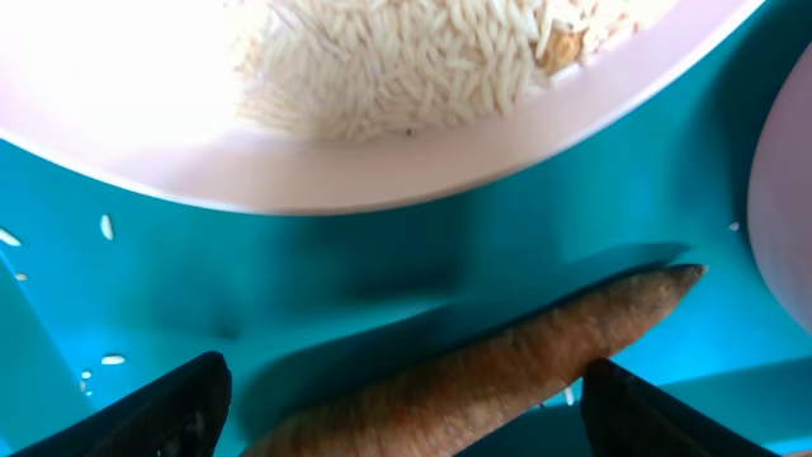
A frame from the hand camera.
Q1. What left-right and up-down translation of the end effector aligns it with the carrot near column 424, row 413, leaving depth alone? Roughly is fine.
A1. 1 cm right; 1 cm down

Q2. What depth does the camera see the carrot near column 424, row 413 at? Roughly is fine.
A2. 10 cm

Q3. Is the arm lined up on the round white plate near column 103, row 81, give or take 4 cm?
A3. no

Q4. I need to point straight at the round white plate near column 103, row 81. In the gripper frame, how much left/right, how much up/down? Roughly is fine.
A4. 6 cm left; 6 cm up

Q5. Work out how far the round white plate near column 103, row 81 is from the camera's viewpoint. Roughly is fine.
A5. 8 cm

